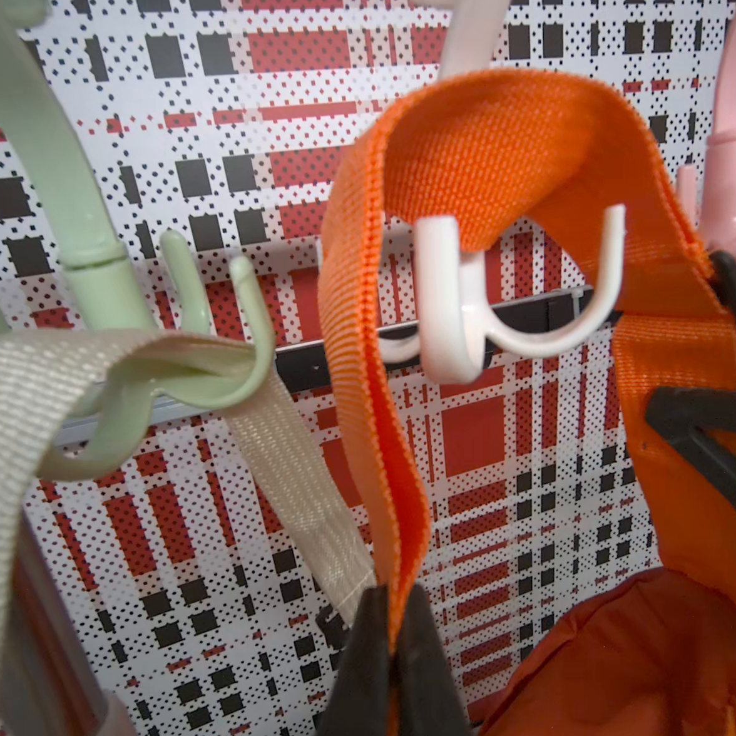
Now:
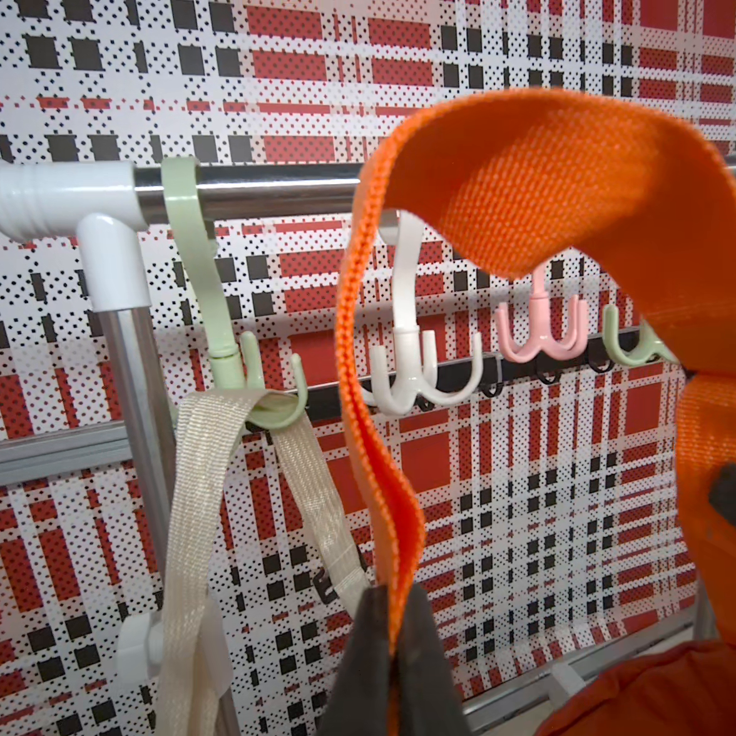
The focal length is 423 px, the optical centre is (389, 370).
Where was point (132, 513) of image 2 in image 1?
[103, 506]
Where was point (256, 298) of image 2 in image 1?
[241, 218]
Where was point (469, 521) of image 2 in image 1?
[527, 504]
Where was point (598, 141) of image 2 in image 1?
moved
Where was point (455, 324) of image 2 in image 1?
[514, 252]
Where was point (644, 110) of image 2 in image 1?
moved
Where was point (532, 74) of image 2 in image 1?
out of view
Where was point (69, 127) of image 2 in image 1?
out of view
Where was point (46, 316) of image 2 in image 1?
out of view
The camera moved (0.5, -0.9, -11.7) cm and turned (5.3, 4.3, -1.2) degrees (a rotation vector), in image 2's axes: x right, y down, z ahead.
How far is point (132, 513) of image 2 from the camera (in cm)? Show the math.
In image 1: (103, 506)
Lens distortion: small, but non-square pixels can throw off triangulation
Depth ≈ 41.9 cm
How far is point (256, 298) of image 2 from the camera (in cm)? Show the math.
In image 1: (241, 218)
Lens distortion: small, but non-square pixels can throw off triangulation
Depth ≈ 42.2 cm
